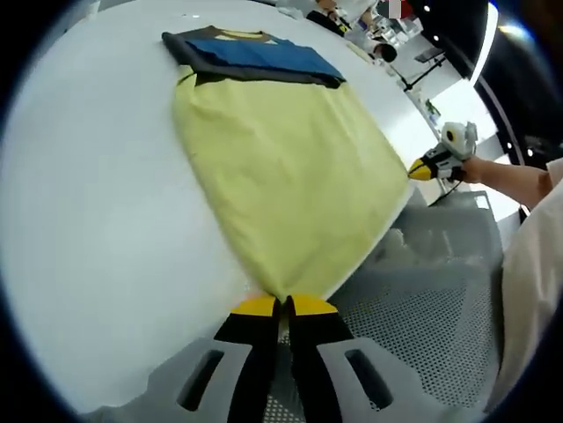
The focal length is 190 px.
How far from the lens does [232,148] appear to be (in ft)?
0.457

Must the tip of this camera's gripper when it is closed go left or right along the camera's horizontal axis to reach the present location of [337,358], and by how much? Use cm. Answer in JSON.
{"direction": "right", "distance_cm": 2.0}

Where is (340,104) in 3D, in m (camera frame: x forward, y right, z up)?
(0.268, 0.094, 0.179)

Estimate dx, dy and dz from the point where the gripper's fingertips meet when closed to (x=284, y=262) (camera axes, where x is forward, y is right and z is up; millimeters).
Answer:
(9, 2, 13)

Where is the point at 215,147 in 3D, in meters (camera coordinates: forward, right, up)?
(0.132, -0.054, 0.049)

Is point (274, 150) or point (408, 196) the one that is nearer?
point (274, 150)

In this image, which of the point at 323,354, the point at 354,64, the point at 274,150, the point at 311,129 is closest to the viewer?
the point at 323,354

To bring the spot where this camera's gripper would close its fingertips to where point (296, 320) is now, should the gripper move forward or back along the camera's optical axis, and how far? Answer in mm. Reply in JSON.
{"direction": "back", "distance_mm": 48}

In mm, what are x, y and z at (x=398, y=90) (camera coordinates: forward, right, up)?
(964, 823, 879)

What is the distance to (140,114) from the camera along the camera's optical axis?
0.108 meters

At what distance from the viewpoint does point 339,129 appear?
0.230 meters

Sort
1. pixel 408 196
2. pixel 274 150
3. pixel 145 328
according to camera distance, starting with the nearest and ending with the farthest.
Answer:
pixel 145 328
pixel 274 150
pixel 408 196

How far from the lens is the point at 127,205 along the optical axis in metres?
0.090

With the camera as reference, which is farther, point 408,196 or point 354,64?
point 354,64

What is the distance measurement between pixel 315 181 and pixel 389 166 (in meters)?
0.188

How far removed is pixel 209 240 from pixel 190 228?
0.015 m

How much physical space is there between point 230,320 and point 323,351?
0.045 m

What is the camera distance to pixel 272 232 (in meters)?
0.136

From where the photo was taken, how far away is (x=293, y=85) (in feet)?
0.727

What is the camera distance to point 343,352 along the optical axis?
0.050 meters

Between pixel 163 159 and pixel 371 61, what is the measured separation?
4.947 feet

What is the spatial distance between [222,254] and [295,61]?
12.72 inches

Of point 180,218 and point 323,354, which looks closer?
point 323,354

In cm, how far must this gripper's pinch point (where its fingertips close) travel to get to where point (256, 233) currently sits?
4.0

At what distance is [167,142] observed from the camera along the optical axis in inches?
4.57

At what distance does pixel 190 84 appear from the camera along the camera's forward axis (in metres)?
0.129

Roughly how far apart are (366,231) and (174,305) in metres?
0.190
